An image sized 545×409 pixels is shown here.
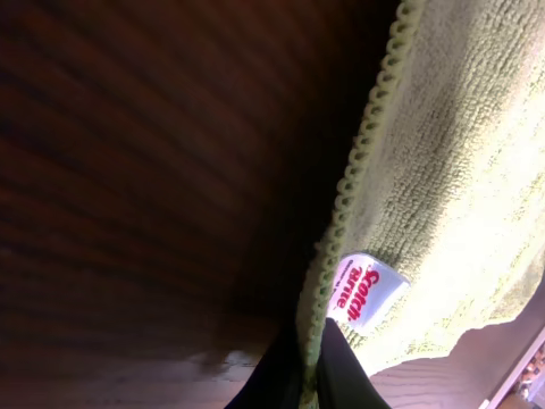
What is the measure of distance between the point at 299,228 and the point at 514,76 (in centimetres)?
8.0

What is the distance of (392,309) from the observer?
0.127 meters

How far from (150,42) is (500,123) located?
111 mm

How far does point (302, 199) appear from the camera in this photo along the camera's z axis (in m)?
0.085

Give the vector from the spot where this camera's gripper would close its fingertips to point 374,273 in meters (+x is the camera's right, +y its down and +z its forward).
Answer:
(0.023, -0.013, 0.014)

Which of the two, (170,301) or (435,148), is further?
(435,148)

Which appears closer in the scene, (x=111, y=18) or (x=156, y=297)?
(x=111, y=18)

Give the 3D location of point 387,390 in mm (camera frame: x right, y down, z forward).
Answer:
(62, 100, 192)

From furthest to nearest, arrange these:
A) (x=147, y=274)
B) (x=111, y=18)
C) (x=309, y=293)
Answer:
1. (x=309, y=293)
2. (x=147, y=274)
3. (x=111, y=18)

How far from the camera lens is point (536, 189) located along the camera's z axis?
178 mm

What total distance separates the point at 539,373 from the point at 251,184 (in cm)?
136.4

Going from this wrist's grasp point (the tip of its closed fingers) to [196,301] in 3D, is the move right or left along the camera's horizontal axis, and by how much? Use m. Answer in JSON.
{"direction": "left", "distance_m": 0.023}

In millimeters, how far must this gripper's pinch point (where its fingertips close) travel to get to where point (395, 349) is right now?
74

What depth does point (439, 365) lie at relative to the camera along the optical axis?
25.3cm

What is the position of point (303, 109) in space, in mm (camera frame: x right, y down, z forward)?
(6, -18, 72)

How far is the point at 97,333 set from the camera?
63mm

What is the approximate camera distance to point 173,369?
0.080 meters

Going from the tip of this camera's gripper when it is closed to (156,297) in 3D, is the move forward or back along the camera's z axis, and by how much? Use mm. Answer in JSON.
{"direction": "back", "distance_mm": 27}

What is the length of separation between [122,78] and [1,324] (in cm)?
3.7

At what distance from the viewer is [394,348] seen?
147 millimetres

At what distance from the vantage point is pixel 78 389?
0.067 metres

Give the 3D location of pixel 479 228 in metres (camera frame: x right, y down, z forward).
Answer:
(0.090, 0.011, 0.152)

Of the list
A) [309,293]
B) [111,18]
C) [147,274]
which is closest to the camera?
[111,18]

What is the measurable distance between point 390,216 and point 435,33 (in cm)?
4.8

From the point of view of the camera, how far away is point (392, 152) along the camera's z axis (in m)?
0.091

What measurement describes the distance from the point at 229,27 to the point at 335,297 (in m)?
0.079

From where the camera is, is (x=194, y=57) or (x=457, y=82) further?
(x=457, y=82)
